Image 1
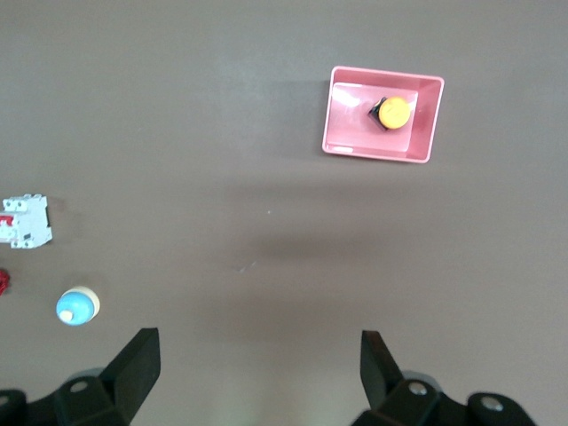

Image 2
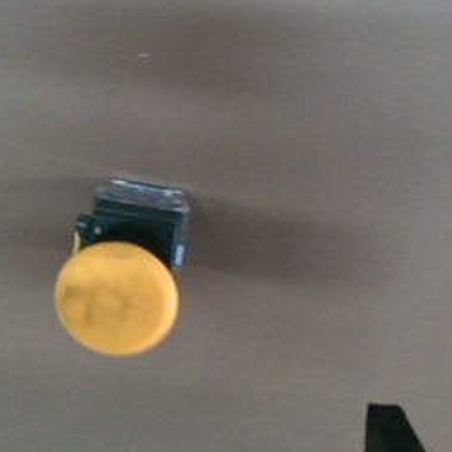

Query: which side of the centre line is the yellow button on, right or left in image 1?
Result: right
